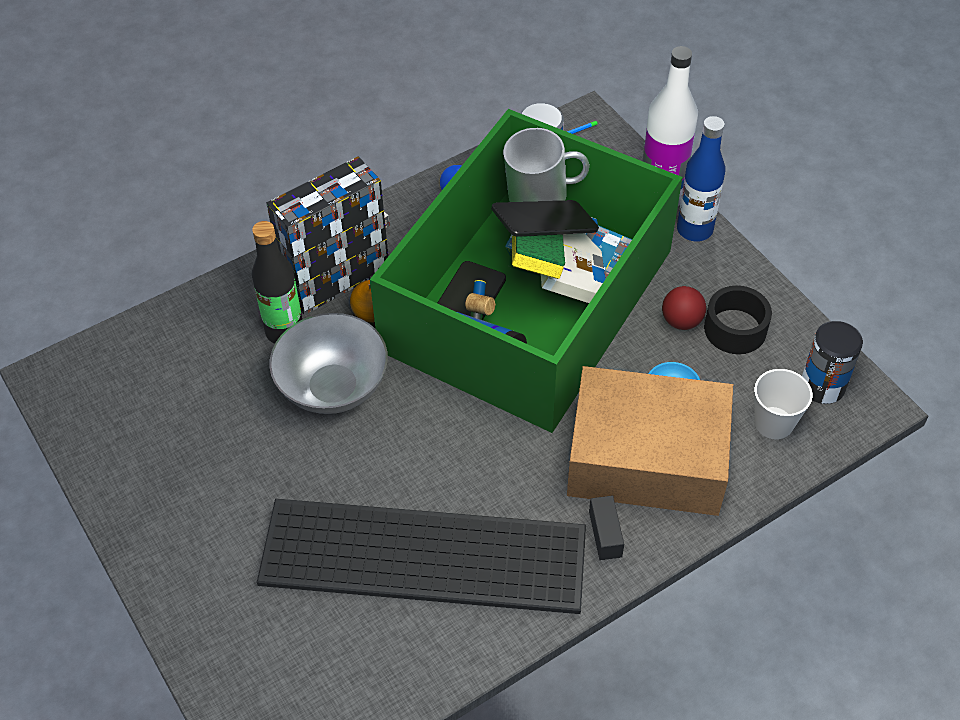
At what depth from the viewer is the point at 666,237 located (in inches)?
80.98

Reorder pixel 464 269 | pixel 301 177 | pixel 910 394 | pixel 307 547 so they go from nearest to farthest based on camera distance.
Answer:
pixel 307 547, pixel 464 269, pixel 910 394, pixel 301 177

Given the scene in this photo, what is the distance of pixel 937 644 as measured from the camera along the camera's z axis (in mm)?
2700

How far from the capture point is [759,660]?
2.683 m

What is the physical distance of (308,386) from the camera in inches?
77.49

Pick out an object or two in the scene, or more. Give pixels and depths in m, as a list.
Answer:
- cylinder (480, 304): 1.979 m
- bottle (672, 120): 2.019 m

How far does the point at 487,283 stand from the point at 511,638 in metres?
0.593

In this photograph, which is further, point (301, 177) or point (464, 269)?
point (301, 177)

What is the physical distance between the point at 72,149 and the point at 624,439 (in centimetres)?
228.7

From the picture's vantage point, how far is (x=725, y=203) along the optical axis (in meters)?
3.423

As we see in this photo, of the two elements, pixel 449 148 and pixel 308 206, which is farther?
pixel 449 148

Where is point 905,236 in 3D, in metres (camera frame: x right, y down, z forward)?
(1.077, -0.313, 3.351)

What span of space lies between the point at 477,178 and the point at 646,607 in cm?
111.8

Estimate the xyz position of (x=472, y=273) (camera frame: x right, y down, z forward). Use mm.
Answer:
(-12, -136, 2085)

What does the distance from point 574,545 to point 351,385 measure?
422 millimetres

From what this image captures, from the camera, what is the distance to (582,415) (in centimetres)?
182.5

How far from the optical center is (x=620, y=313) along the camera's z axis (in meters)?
1.992

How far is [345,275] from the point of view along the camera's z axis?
2.048 metres
